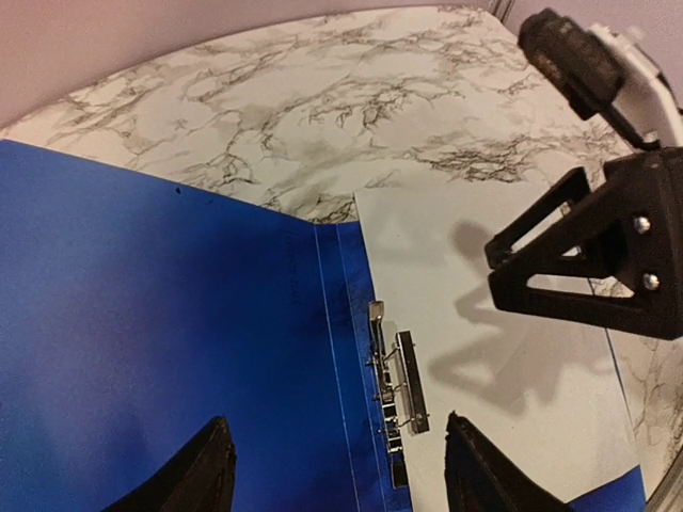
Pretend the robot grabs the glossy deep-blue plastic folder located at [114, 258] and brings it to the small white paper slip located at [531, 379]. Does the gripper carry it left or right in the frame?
right

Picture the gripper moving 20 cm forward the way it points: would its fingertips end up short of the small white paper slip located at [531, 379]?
no

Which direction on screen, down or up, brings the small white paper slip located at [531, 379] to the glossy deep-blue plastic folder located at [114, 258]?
up

